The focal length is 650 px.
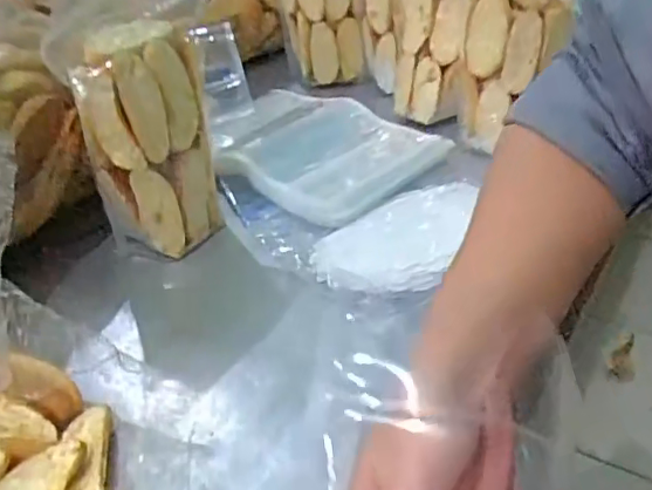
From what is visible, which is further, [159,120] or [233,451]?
[159,120]

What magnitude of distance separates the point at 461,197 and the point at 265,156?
225mm

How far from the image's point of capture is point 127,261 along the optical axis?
2.059ft

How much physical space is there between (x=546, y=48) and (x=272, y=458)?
514mm

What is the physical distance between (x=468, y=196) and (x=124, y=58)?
35.2cm

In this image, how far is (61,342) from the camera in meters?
0.450

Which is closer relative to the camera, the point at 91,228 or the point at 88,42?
the point at 88,42

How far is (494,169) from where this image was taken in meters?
0.358

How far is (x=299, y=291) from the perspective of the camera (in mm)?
585

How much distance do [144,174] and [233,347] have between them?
6.92 inches

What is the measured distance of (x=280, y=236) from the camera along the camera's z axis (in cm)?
65.1

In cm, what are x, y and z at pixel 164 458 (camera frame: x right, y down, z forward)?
(-10.5, 13.9, 42.8)

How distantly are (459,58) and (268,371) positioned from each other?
483mm

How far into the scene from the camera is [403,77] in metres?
0.805

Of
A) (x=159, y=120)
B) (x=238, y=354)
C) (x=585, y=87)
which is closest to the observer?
(x=585, y=87)

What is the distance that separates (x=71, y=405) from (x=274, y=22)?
2.439 ft

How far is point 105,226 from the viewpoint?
0.633 meters

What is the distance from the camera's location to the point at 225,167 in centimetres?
71.9

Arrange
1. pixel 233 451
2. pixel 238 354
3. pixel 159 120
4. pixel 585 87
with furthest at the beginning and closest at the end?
pixel 159 120
pixel 238 354
pixel 233 451
pixel 585 87

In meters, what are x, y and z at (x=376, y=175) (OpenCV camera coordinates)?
(0.055, -0.075, 0.702)

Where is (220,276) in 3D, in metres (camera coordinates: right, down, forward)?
(-0.099, 0.029, 0.618)

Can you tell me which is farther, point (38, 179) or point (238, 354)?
point (38, 179)

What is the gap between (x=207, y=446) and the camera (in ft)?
1.453
